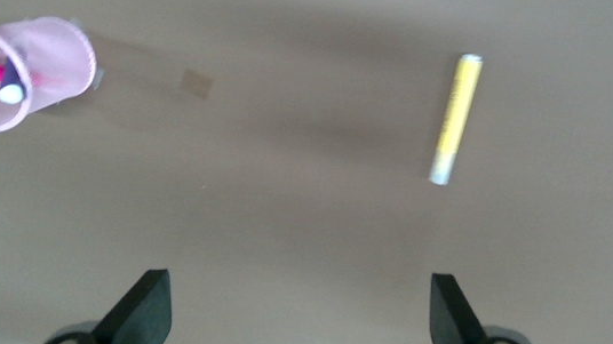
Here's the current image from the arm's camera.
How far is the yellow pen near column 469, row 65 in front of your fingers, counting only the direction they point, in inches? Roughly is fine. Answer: About 10 in, forward only.
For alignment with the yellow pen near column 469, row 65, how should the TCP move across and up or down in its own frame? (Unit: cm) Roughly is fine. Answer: Move the gripper 14 cm to the right and 8 cm up.
